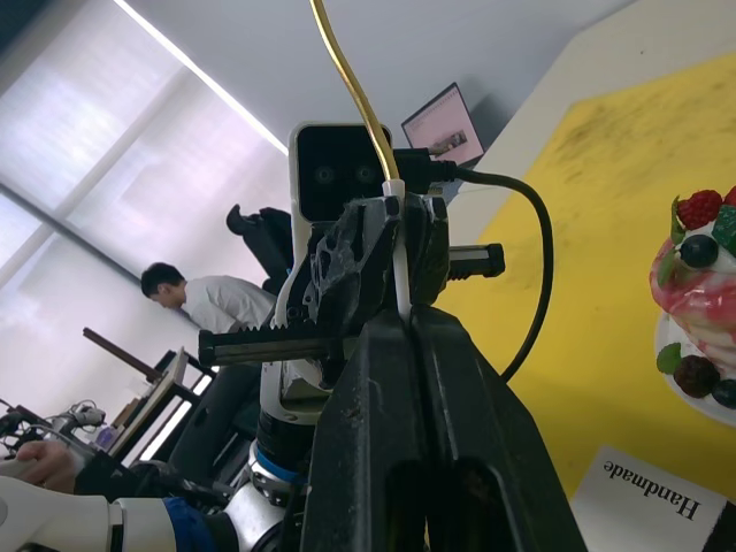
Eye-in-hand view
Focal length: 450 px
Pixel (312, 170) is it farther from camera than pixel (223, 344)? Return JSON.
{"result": true}
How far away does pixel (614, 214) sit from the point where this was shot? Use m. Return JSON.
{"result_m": 0.370}
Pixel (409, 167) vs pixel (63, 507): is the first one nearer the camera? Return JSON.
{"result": true}
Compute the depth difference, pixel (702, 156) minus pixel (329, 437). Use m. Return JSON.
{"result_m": 0.269}
